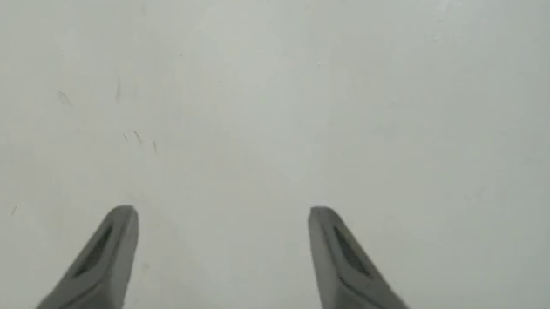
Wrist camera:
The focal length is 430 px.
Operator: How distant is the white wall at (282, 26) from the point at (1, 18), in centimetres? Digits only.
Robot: 30.6
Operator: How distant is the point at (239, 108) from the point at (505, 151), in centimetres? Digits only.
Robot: 31.4
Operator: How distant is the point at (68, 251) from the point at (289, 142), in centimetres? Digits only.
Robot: 30.3
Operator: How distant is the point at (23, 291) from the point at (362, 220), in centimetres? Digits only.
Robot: 43.4
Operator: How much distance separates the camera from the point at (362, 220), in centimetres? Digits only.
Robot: 53.1
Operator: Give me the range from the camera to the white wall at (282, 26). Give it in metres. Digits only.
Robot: 0.470
